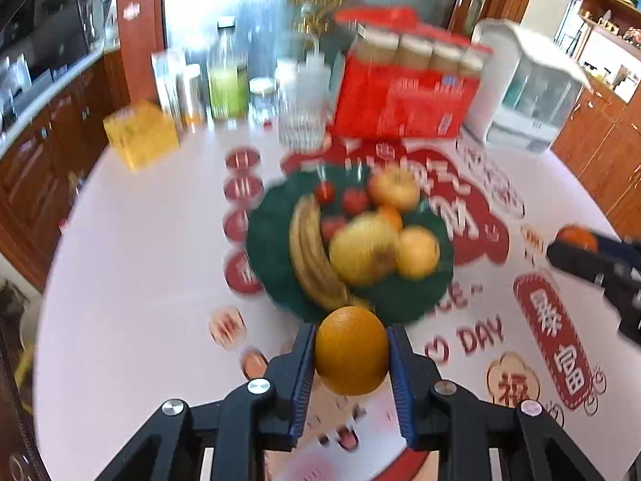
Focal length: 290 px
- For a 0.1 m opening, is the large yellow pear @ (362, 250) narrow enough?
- yes
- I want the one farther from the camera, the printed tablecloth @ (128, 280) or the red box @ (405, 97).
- It would be the red box.
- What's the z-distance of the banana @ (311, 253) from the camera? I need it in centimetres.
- Approximately 28.3 cm.
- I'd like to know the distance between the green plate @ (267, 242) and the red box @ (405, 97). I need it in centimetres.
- It comes to 32.8 cm.
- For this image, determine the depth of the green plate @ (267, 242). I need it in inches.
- Around 12.0 in.
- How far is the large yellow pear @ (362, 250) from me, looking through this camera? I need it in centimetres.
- The camera is 25.9 cm from the large yellow pear @ (362, 250).
